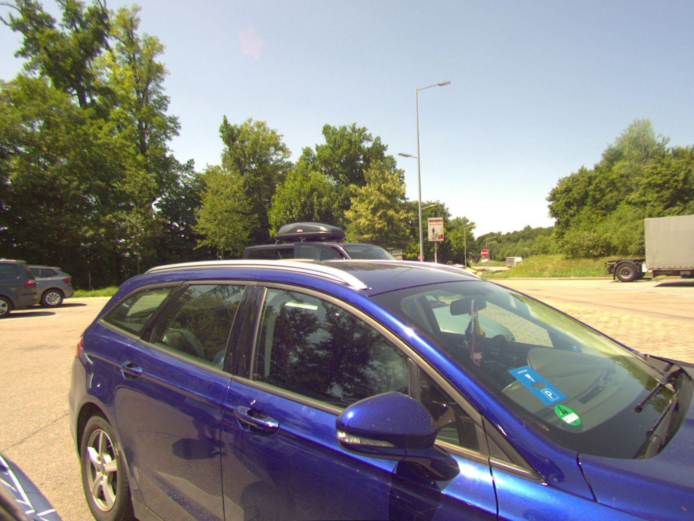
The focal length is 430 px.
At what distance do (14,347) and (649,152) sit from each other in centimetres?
4953

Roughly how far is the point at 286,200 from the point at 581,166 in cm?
3339

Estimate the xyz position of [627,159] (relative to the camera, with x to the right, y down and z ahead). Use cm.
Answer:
(2819, -978, 4290)

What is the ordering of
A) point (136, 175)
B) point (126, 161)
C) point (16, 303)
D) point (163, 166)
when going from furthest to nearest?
point (163, 166)
point (126, 161)
point (136, 175)
point (16, 303)

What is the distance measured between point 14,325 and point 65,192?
17311 millimetres

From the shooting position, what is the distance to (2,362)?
6.91 metres

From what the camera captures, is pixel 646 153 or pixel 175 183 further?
pixel 646 153

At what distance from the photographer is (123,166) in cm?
3007

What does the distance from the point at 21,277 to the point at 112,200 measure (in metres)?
15.1

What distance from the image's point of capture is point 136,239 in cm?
3005

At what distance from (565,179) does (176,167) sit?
4265 cm

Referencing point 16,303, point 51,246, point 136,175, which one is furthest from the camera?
point 136,175

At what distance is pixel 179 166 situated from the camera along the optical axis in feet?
143

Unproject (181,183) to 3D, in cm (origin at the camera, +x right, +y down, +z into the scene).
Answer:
(-1498, -678, 3955)

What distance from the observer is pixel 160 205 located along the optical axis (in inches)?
1501

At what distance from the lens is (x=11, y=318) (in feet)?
42.6

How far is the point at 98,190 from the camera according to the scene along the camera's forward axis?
2589 centimetres

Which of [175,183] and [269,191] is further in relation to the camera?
[269,191]

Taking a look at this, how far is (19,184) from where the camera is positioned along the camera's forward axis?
27.1m

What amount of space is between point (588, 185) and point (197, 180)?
4102cm

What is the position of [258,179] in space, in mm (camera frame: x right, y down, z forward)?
(-10298, -9193, 50514)

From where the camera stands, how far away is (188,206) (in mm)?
39631

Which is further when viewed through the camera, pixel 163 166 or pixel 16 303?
pixel 163 166
